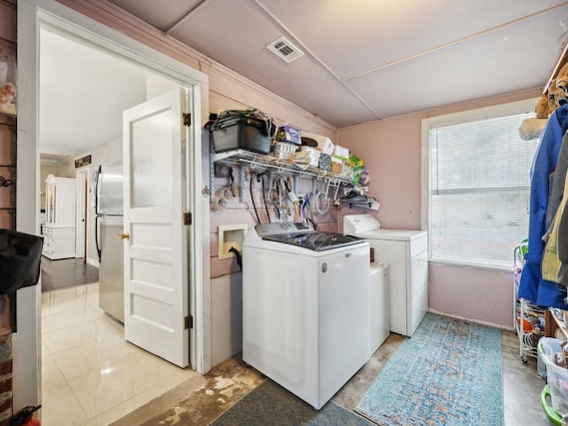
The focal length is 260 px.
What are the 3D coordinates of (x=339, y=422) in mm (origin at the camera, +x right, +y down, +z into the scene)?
(311, 1168, 1456)

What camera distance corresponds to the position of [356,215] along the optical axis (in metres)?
2.84

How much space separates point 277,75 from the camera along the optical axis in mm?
2096

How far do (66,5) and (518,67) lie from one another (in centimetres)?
294

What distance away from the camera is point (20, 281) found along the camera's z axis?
1000 millimetres

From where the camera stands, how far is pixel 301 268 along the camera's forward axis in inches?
61.6

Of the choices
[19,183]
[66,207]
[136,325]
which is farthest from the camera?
[66,207]

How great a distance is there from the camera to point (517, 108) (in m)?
2.42

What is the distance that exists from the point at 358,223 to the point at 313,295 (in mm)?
1419

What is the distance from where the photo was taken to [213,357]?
195 centimetres

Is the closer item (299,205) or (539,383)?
(539,383)

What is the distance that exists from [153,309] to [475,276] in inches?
120

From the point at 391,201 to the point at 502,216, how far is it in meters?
1.03

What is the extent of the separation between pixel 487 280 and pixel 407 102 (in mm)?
1957

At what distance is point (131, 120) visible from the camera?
89.0 inches

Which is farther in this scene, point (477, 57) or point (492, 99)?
point (492, 99)

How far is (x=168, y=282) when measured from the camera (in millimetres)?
1967

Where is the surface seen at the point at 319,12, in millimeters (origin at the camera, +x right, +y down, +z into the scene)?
(195, -1092, 1421)

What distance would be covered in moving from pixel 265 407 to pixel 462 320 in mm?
2257

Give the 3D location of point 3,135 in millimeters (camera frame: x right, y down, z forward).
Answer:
(-1179, -327, 1099)

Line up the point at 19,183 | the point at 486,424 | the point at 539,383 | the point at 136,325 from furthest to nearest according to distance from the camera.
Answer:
the point at 136,325, the point at 539,383, the point at 486,424, the point at 19,183

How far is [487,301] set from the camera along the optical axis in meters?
2.60

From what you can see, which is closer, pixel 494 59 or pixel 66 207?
pixel 494 59
